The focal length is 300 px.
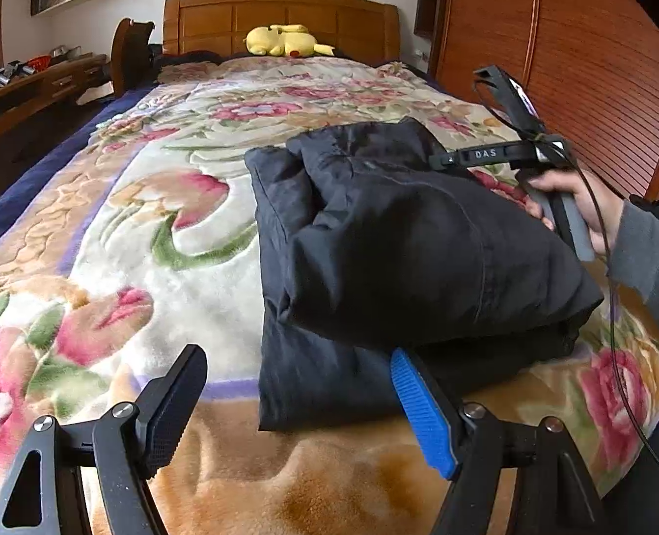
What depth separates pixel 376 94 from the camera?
81.6 centimetres

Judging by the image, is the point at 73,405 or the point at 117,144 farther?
the point at 117,144

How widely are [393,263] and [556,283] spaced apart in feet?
0.313

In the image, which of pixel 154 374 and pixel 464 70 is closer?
pixel 154 374

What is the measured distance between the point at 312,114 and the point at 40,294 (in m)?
0.549

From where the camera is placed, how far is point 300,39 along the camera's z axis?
112.4 centimetres

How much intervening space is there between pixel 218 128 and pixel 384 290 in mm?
477

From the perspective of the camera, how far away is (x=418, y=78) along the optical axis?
46.33 inches

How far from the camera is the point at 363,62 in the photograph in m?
1.361

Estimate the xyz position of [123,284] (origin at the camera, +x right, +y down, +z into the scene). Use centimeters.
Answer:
(-14.8, 1.2, 18.3)

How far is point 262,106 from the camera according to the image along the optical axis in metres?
0.581

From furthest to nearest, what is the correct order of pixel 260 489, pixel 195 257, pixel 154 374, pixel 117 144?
pixel 117 144, pixel 195 257, pixel 154 374, pixel 260 489

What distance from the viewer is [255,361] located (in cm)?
15.3

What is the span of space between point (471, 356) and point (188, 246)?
215 mm

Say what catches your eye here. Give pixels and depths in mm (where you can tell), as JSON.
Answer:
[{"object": "yellow plush toy", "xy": [287, 40], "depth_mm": 1117}, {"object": "wooden headboard", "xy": [282, 17], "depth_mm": 1137}, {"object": "wardrobe", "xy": [576, 57]}, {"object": "folded black garment", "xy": [404, 238], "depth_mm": 108}, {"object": "floral blanket", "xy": [188, 248], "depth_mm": 222}]

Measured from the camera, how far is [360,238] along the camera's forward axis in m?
0.102

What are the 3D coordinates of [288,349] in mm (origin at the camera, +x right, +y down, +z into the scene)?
(-18, 36, 130)

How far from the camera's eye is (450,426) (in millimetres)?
68
